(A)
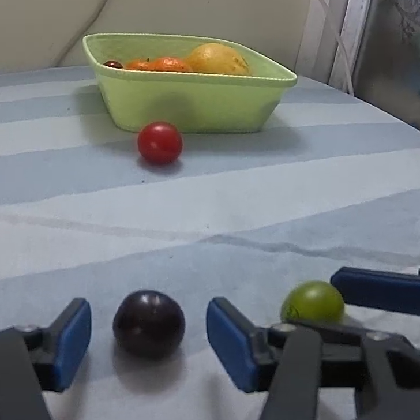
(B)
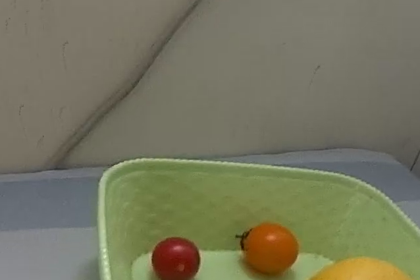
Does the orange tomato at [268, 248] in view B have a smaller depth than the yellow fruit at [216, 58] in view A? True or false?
True.
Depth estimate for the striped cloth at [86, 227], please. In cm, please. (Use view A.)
22.9
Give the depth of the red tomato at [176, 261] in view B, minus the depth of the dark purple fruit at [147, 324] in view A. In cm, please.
9.1
